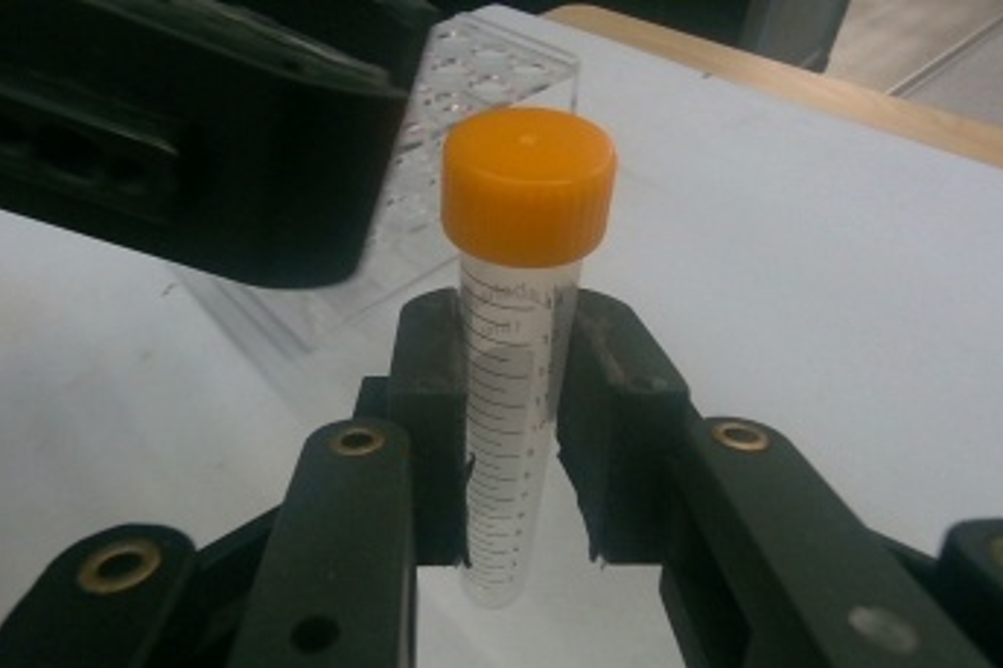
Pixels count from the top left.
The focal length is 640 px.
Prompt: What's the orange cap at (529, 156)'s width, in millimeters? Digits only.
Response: 17

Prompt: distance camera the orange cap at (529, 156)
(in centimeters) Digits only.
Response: 6.4

